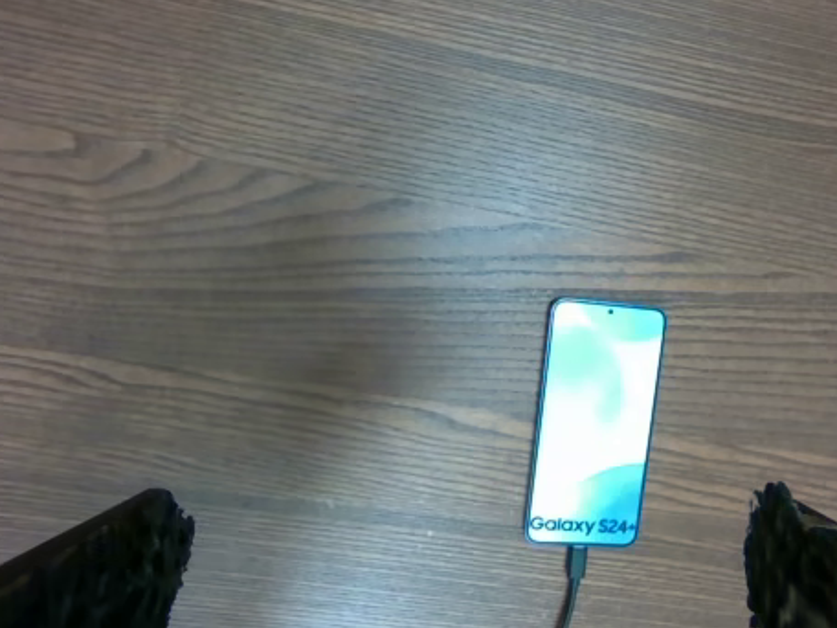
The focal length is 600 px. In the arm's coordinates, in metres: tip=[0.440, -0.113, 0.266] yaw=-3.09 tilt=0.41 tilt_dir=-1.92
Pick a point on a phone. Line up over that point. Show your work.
Phone: pixel (606, 336)
Where the gripper would land: (397, 331)
Gap right in the picture ≈ 0.129 m
Gap up in the picture ≈ -0.004 m
Picture right, in the arm's axes = (cos(yaw), sin(yaw)) = (cos(-3.09), sin(-3.09)) = (-0.999, -0.052)
Picture up, in the arm's axes = (-sin(yaw), cos(yaw)) = (0.052, -0.999)
Move = gap right × picture right + gap up × picture up = 0.129 × (-0.999, -0.052) + (-0.004) × (0.052, -0.999) = (-0.129, -0.003) m
Target = tip + move = (0.440, -0.113) + (-0.129, -0.003) = (0.311, -0.116) m
Length of the move = √((-0.129)² + (-0.003)²) = 0.129 m
Already lined up (within 0.02 m)? 0.129 ≥ 0.02, so no
